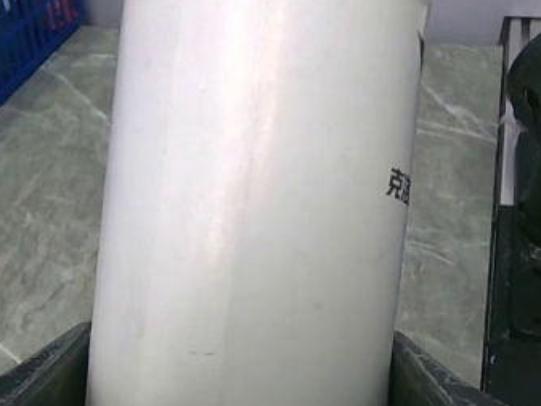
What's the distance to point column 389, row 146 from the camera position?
Its depth is about 0.112 meters.

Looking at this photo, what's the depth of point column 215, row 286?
About 0.100 meters from the camera.

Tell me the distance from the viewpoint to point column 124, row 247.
Close to 0.108 meters.

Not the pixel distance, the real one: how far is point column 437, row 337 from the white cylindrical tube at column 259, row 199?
The distance is about 0.316 meters.

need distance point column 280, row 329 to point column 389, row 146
That's roughly 0.038 meters.

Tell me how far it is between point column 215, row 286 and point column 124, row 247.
About 0.019 meters.

